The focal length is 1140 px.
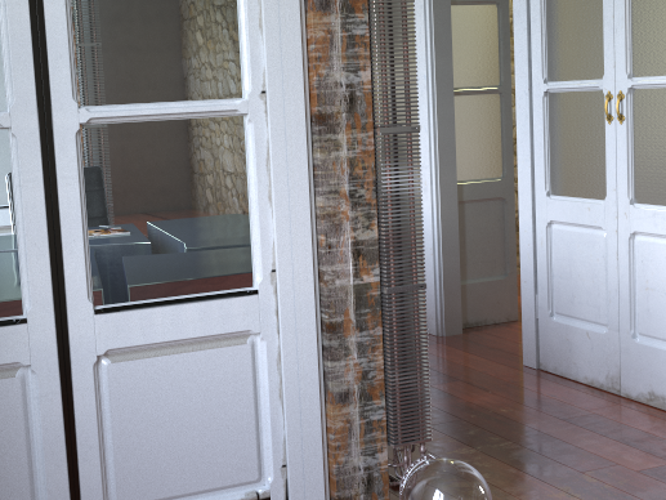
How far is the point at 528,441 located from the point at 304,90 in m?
1.67

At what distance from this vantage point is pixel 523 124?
469cm

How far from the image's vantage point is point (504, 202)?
18.7 feet

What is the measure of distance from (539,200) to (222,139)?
7.49 ft

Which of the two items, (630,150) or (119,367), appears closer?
(119,367)

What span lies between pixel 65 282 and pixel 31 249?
0.11m

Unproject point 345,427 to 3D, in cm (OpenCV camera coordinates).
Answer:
(3, 44, 284)

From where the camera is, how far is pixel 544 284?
469 centimetres

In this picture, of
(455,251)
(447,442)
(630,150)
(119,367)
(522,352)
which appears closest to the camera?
(119,367)

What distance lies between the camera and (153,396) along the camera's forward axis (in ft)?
8.71

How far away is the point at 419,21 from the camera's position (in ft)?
17.6

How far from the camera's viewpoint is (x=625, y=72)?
411cm

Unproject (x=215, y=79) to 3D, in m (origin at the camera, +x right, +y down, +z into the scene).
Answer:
(-0.27, -0.40, 2.65)

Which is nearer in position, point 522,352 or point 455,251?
point 522,352

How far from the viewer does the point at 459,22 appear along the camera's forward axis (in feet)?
18.0

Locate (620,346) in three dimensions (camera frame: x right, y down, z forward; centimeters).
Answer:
(107, 36, 430)

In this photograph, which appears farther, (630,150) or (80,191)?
(630,150)

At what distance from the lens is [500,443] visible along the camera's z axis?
3.82 m

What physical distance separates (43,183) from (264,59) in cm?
59

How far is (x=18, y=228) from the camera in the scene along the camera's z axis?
2485 mm

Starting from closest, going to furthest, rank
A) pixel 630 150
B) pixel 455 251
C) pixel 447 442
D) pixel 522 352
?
pixel 447 442
pixel 630 150
pixel 522 352
pixel 455 251

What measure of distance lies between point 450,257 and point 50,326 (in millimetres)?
3190

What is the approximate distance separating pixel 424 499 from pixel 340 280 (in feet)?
1.83
